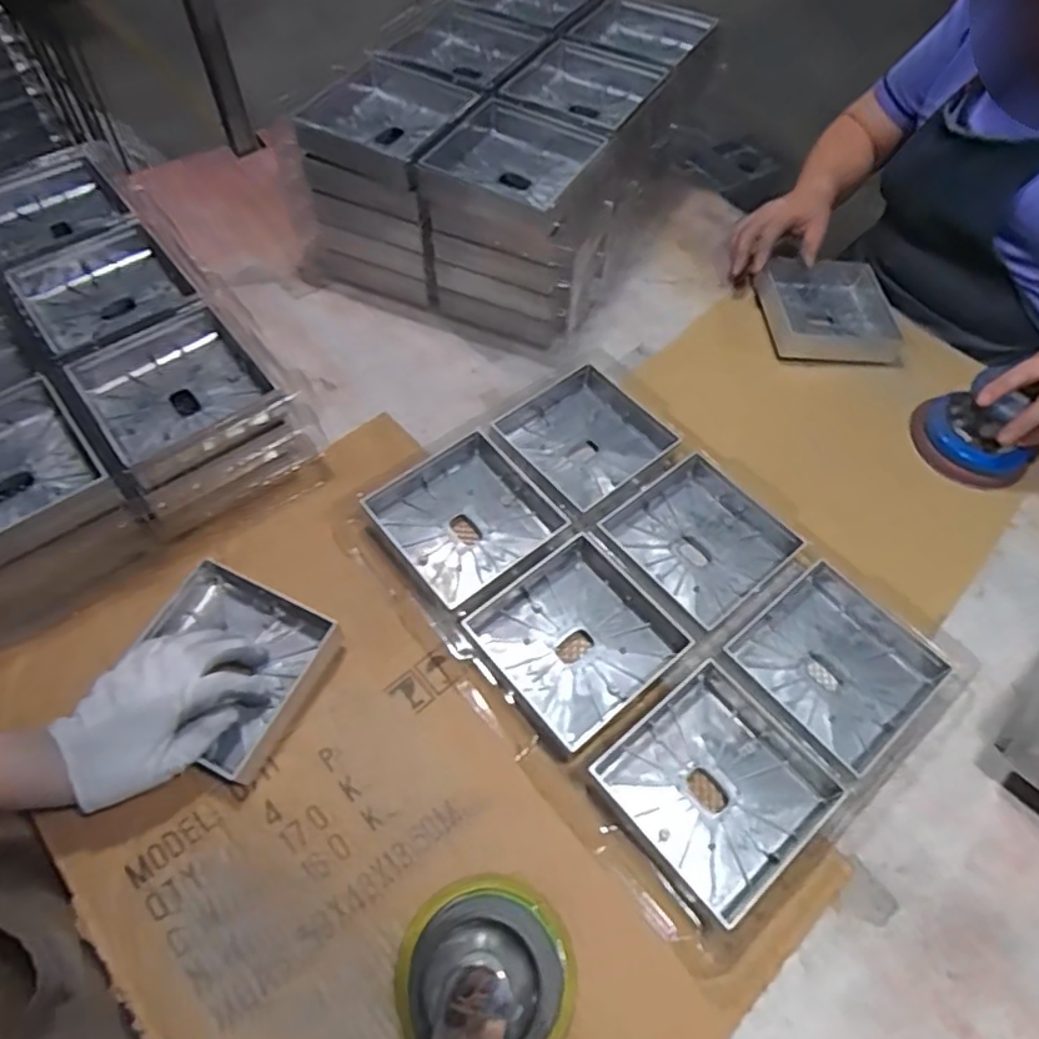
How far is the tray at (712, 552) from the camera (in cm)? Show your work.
Edges: (651, 485), (754, 589)
Physical size: about 13.1 cm
Apparent size = sqrt((754 - 651)^2 + (589 - 485)^2) = 146 px
Focal length: about 700 px
Distance = focal length * physical size / apparent size = 700 * 13.1 / 146 = 62.8 cm
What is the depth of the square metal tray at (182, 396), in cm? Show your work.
Edges: (94, 415), (235, 344)
Physical size: about 13.5 cm
Apparent size = sqrt((235 - 94)^2 + (415 - 344)^2) = 158 px
Distance = focal length * physical size / apparent size = 700 * 13.5 / 158 = 59.8 cm
